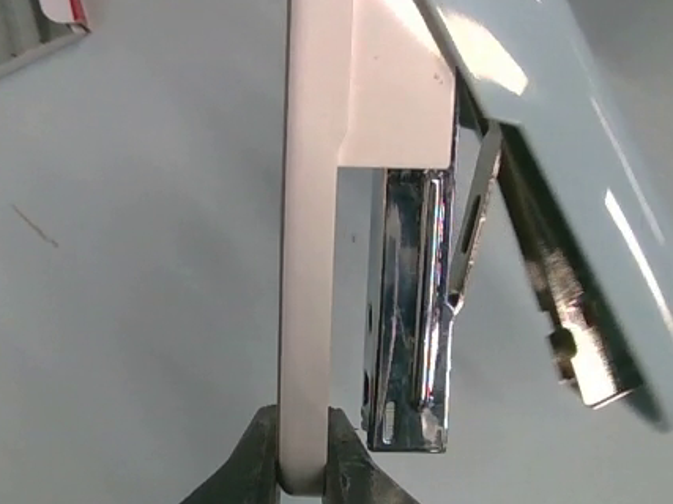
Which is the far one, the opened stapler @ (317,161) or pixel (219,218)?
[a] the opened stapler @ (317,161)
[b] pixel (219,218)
b
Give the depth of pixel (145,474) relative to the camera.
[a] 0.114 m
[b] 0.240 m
b
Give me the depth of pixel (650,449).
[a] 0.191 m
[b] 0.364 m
a
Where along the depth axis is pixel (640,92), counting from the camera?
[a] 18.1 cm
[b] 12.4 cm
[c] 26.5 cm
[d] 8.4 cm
a
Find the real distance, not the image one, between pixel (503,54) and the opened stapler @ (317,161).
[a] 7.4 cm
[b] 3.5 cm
b
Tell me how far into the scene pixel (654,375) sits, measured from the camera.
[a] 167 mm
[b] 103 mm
b
